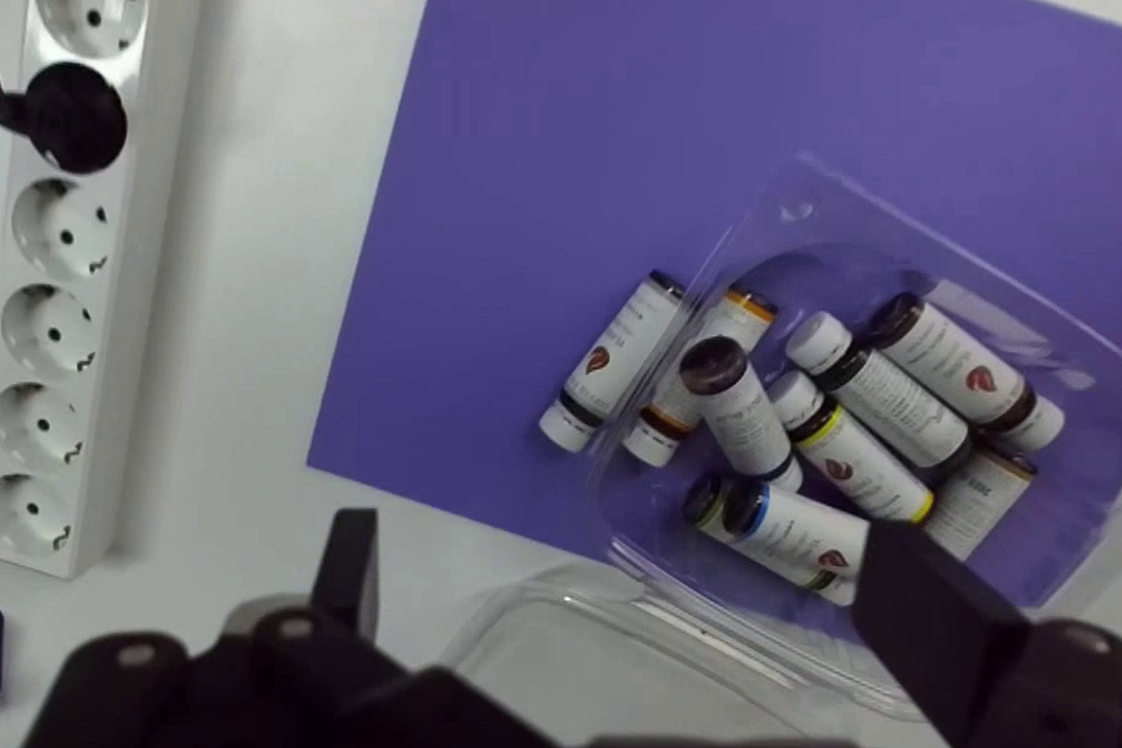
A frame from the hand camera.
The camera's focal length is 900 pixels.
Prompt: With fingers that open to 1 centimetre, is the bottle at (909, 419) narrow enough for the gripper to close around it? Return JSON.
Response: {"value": false}

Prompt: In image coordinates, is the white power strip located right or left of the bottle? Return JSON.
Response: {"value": "left"}

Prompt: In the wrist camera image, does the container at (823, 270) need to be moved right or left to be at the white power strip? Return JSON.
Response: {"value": "left"}

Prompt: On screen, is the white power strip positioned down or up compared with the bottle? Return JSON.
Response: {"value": "up"}

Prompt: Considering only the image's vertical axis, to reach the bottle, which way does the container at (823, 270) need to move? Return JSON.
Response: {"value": "down"}

